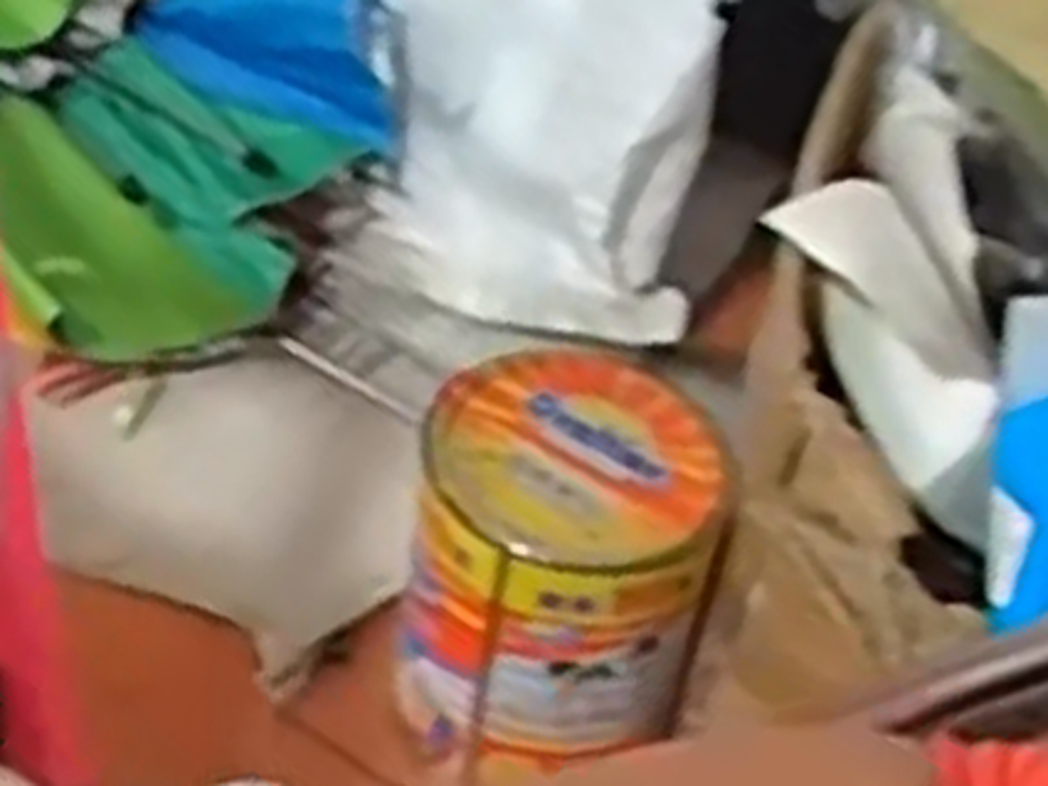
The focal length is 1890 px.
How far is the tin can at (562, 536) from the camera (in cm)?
97.5
